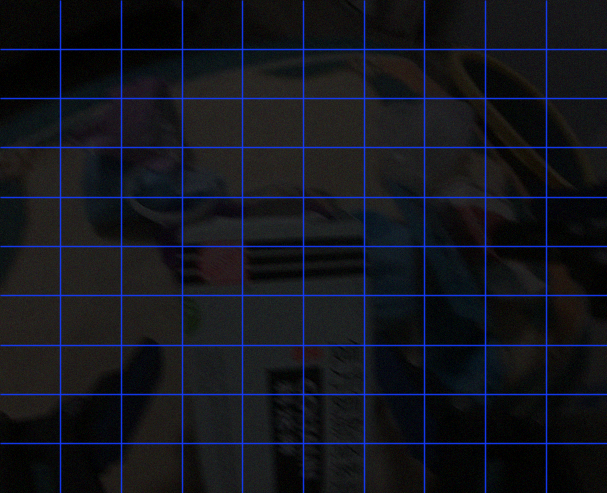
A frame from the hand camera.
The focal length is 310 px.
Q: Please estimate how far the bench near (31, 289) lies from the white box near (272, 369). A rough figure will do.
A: Around 15 centimetres, point to point.
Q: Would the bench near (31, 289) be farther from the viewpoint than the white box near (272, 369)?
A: Yes
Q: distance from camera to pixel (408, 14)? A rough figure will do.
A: Around 82 centimetres.
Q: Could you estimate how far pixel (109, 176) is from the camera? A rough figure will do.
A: Approximately 14 centimetres.
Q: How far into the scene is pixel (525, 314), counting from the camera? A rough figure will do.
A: Its depth is about 18 centimetres.
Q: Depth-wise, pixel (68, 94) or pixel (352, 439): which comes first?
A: Going with pixel (352, 439).
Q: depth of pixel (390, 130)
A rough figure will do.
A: Pixel (390, 130) sits about 20 centimetres away.
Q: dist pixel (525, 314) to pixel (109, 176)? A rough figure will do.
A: Looks like 28 centimetres.
